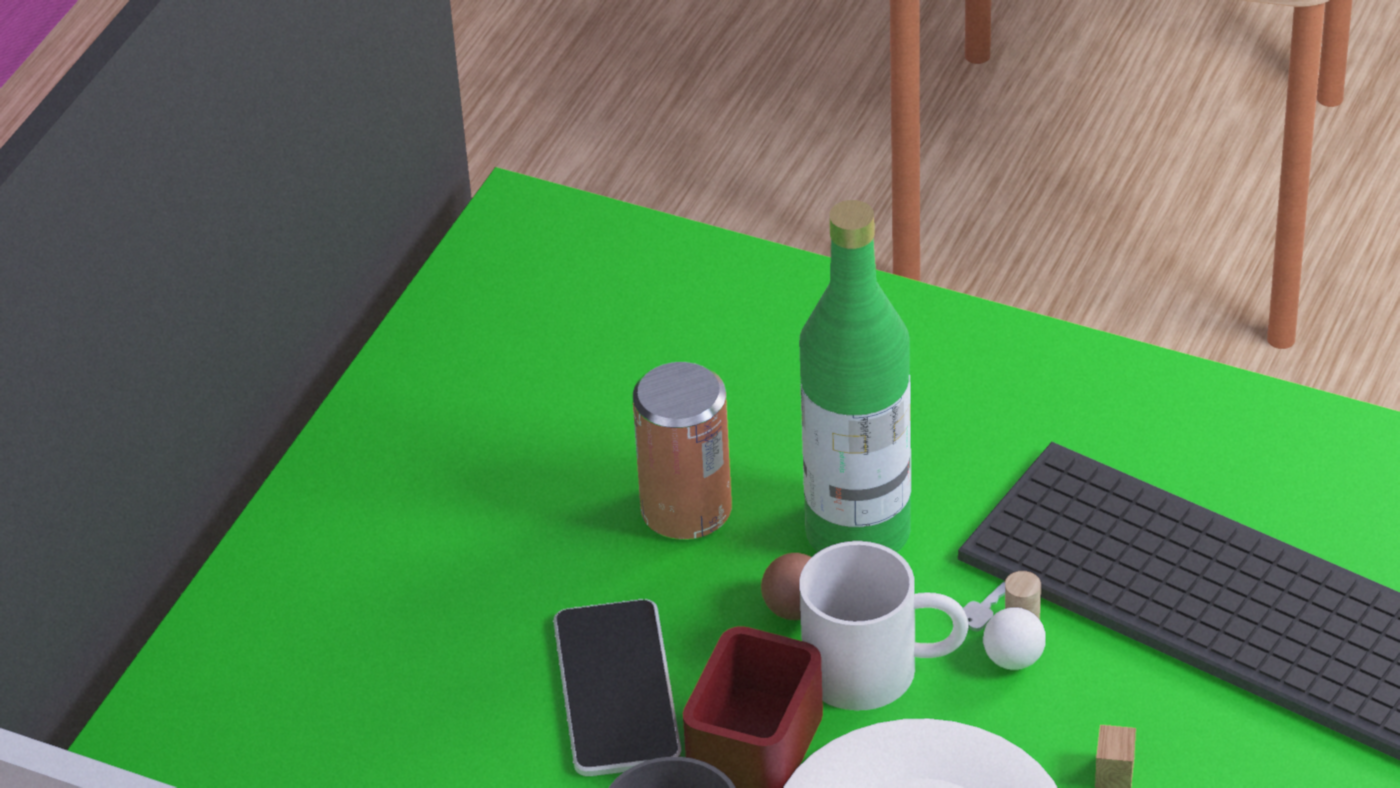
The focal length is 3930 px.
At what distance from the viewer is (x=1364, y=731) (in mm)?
2663

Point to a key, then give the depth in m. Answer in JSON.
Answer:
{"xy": [982, 610], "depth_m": 2.770}

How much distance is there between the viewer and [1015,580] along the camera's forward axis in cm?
273.9

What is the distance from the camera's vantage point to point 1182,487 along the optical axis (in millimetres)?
2854

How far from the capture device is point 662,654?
2.747m

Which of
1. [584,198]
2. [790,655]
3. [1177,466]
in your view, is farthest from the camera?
[584,198]

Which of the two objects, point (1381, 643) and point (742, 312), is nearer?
point (1381, 643)

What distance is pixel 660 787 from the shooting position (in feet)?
8.394

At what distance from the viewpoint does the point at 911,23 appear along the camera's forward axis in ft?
12.249

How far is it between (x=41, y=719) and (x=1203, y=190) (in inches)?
67.53

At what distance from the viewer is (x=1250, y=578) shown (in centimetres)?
276.4

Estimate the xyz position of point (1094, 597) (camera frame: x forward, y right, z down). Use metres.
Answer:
(2.760, 0.277, 0.143)

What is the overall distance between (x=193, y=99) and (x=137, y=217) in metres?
0.094

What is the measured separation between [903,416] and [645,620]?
0.233 metres

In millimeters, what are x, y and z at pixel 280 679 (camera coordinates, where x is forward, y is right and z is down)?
(2756, -294, 200)

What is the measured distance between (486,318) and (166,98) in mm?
423

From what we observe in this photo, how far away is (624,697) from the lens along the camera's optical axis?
272.0 centimetres

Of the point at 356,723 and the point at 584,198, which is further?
the point at 584,198

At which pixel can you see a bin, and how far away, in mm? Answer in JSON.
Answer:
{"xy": [755, 707], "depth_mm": 2715}
